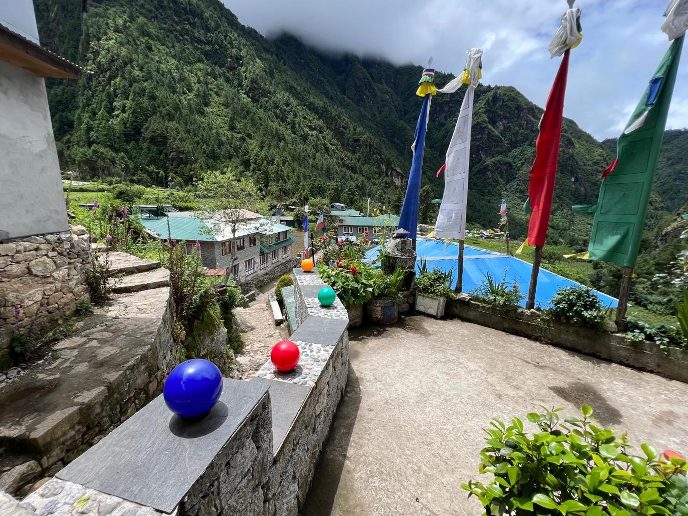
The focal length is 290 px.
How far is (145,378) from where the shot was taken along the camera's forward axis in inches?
118

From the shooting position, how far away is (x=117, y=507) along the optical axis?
106cm

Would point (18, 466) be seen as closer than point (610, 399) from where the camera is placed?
Yes

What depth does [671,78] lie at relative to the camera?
4637mm

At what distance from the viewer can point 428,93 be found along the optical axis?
725 centimetres

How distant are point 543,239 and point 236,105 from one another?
90.6 metres

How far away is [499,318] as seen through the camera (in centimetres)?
663

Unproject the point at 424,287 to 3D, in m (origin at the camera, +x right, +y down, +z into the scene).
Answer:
(1.98, 0.75, 7.35)

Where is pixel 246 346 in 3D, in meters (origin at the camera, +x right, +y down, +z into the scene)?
(-2.83, 2.57, 8.28)

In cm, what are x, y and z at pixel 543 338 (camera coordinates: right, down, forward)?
(402, 164, 604)

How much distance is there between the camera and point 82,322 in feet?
11.5

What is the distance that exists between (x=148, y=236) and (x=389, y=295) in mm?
10311

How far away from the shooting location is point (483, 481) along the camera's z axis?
2.95 meters

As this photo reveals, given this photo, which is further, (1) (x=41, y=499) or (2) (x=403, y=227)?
(2) (x=403, y=227)

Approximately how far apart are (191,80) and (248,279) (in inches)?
3134

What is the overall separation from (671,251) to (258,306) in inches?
669

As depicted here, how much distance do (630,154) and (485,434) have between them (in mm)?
5077

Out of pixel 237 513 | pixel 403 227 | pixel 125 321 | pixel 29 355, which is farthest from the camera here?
pixel 403 227

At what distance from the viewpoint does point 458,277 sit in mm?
7522

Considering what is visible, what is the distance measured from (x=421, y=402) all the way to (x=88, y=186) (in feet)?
146

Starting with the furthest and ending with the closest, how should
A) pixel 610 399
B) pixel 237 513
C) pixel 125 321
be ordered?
pixel 610 399, pixel 125 321, pixel 237 513

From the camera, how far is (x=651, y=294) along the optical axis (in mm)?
10028
